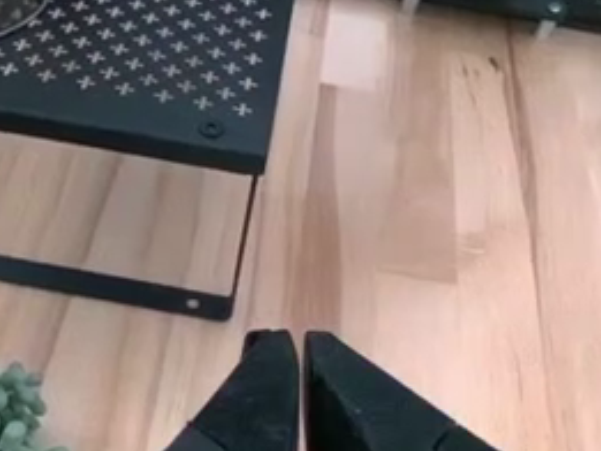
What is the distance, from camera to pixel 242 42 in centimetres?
32.6

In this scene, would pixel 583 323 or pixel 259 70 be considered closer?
pixel 259 70

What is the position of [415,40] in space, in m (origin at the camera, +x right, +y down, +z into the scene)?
(0.086, -0.140, 0.578)

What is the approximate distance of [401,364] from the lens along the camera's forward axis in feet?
1.32

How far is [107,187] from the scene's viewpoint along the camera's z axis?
440 mm

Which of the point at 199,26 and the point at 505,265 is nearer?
the point at 199,26

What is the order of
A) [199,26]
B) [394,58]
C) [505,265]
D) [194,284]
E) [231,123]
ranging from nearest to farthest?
1. [231,123]
2. [199,26]
3. [194,284]
4. [505,265]
5. [394,58]

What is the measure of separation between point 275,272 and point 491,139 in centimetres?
19.4

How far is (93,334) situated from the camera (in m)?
0.38

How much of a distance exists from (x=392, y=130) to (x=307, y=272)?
13.8 cm

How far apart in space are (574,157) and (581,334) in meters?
0.14

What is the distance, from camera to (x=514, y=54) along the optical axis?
0.59m

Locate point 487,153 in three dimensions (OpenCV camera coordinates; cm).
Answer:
(12.3, -4.8, 51.3)

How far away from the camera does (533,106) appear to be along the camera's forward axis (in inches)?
21.67

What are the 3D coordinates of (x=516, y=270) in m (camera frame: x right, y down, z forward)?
(0.127, 0.027, 0.454)

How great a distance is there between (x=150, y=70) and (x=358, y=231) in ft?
0.62

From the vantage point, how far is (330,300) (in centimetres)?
41.9

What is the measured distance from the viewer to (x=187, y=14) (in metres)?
0.33

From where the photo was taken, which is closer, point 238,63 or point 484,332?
point 238,63

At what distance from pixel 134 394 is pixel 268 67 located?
0.564ft

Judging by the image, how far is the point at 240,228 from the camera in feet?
1.44

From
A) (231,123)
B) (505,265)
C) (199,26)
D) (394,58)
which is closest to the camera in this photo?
(231,123)

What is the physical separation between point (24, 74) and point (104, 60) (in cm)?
3.3
